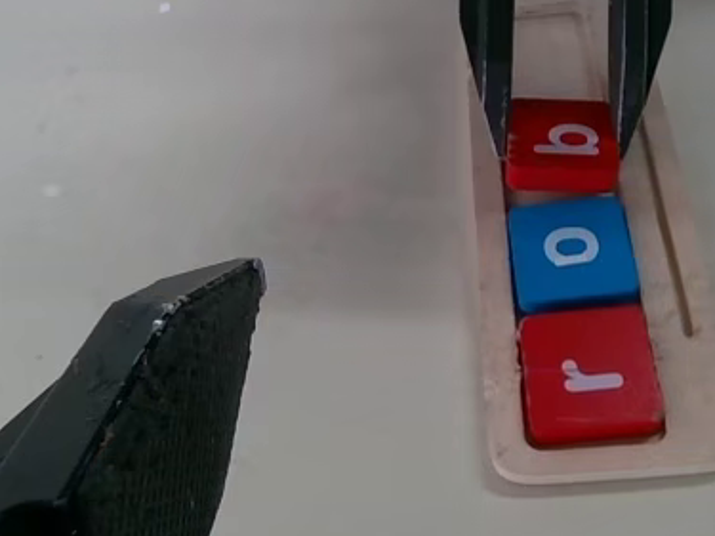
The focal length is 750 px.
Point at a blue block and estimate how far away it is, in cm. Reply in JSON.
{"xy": [572, 254], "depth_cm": 19.1}
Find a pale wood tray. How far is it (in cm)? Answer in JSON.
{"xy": [559, 37], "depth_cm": 24.5}
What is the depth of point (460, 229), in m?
0.20
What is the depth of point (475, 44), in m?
0.21
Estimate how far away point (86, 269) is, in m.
0.21
